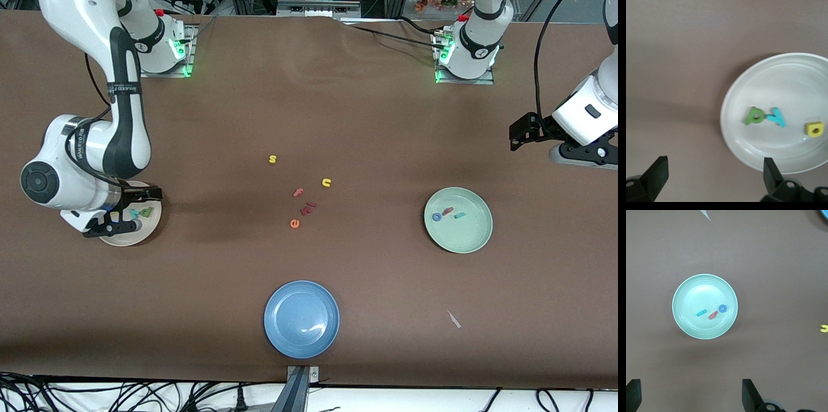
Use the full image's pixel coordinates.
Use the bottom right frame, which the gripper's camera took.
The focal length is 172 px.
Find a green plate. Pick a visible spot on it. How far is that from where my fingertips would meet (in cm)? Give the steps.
Where the fingertips would meet: at (692, 382), depth: about 16.4 cm
Green plate: at (696, 294), depth: about 52.9 cm
Forward = object depth - fingertip depth = 52.9 - 16.4 = 36.5 cm
Right of the fingertips: about -0.8 cm
Down from the fingertips: about -13.6 cm
Total distance = sqrt(forward^2 + right^2 + down^2) = sqrt(36.5^2 + (-0.8)^2 + (-13.6)^2) = 39.0 cm
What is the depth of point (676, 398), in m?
0.596
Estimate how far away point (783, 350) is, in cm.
56.5
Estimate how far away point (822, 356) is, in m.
0.569
